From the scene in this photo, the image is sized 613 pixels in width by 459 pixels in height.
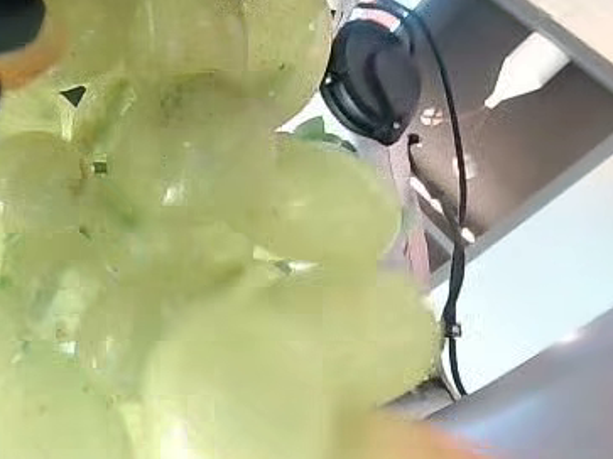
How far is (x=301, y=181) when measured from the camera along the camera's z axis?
0.086 m

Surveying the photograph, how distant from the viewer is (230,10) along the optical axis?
3.14 inches

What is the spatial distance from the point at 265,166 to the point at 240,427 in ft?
0.124

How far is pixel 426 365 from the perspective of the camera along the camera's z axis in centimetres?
8.8

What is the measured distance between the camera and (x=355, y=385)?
0.248 ft

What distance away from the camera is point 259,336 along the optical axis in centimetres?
7.1

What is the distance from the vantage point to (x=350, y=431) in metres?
0.075

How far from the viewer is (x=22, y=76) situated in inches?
3.20

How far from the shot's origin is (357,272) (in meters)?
0.092

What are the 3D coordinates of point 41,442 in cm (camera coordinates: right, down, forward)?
(-3.6, 3.0, 6.8)

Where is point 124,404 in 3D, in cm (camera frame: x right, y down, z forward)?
(-2.5, 2.4, 7.0)

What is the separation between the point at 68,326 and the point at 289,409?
1.32 inches

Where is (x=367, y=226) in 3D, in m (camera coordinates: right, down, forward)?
(0.010, 0.000, 0.093)

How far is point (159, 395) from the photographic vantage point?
2.63 inches

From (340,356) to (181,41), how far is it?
4.9 cm

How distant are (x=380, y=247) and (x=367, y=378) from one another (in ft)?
0.086

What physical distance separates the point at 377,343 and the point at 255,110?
37 mm
